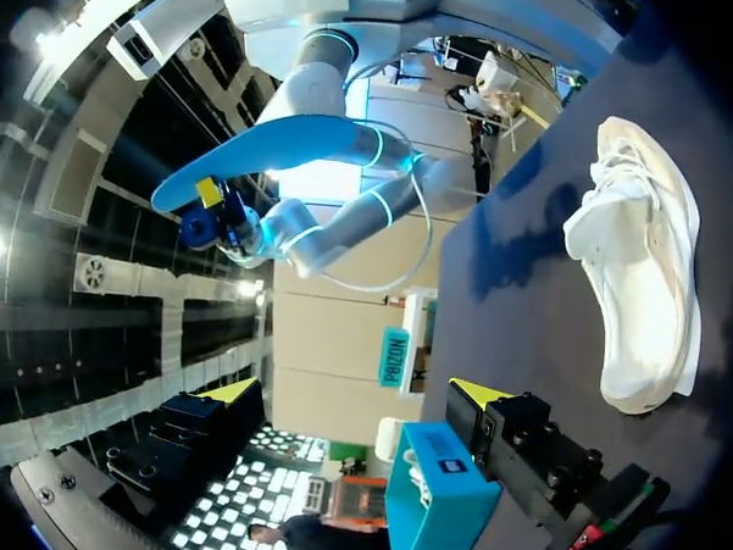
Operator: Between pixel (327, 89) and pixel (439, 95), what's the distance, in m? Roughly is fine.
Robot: Estimated: 2.7 m.
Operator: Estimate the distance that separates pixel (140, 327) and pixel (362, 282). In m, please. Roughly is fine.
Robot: My estimate is 4.7 m.
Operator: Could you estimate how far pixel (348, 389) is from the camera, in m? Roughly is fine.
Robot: It's 2.3 m away.
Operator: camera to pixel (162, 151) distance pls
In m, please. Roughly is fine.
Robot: It's roughly 3.4 m from the lens.
